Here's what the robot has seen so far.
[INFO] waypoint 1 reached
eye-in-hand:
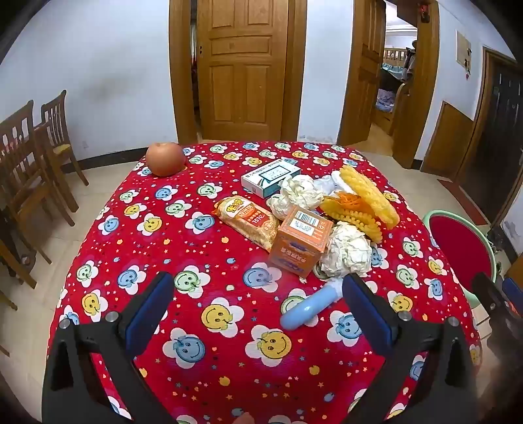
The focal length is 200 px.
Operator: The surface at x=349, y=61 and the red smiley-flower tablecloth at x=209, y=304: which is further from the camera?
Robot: the surface at x=349, y=61
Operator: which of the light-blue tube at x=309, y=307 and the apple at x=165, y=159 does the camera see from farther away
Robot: the apple
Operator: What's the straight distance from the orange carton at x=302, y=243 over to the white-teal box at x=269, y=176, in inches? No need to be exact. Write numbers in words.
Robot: six inches
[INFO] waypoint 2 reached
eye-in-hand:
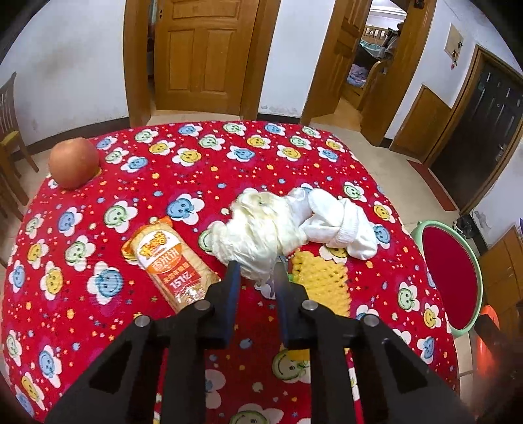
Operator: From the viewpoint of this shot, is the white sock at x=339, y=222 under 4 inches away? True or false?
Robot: false
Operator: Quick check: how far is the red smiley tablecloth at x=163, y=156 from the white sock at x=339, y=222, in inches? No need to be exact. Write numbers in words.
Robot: nine inches
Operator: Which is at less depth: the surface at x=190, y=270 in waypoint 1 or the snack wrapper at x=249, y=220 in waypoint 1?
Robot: the surface at x=190, y=270 in waypoint 1
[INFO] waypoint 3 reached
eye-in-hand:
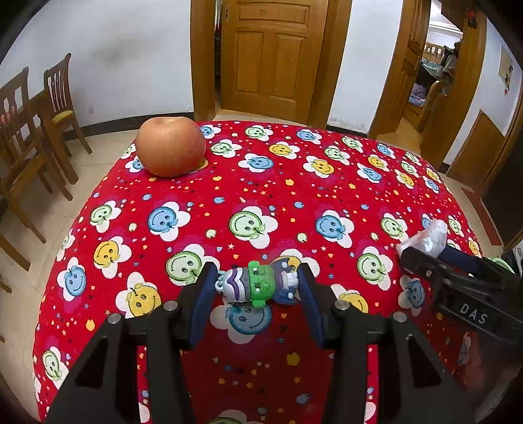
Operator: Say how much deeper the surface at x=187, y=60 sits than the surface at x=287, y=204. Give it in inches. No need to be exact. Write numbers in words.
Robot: thirty-one inches
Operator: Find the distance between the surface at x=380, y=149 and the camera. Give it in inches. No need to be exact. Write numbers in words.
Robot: eleven inches
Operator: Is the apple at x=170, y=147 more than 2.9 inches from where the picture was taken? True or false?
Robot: true
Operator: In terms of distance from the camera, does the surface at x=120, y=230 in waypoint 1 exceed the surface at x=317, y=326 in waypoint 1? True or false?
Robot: true
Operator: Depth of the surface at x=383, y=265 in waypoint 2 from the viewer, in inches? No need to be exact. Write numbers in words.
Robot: seven inches
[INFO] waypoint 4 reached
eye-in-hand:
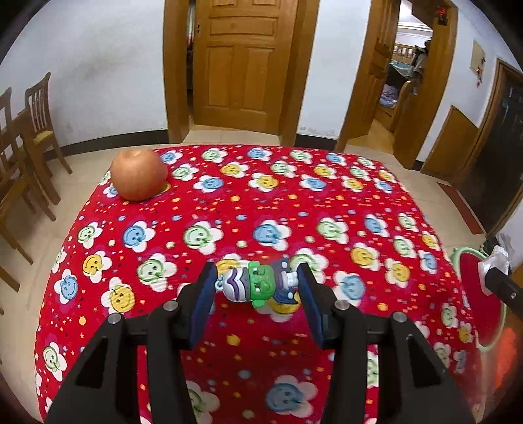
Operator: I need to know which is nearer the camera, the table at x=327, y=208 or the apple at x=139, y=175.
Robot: the apple
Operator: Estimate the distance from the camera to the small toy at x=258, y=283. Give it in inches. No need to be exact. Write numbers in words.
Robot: four inches
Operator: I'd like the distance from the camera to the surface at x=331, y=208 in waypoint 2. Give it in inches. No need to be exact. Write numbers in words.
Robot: seven inches
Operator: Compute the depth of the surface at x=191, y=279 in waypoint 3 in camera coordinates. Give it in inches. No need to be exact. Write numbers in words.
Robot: five inches
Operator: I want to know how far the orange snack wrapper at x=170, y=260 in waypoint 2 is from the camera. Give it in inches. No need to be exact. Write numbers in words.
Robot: five inches
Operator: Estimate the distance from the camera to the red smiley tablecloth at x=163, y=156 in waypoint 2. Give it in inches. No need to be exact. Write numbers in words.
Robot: nine inches
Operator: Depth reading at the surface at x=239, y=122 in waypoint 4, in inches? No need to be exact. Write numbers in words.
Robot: sixty-three inches
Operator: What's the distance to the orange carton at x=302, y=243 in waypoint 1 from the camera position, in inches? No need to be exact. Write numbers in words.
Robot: seven inches
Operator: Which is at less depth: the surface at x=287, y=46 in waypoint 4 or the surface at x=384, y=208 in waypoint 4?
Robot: the surface at x=384, y=208 in waypoint 4
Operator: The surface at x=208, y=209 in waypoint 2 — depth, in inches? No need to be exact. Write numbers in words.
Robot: eight inches
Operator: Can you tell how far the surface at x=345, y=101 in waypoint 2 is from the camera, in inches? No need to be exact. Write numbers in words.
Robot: one hundred five inches
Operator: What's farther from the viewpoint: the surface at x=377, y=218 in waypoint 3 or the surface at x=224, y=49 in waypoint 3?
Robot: the surface at x=224, y=49 in waypoint 3
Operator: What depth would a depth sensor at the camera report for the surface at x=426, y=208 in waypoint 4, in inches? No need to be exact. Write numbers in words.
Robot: forty-eight inches
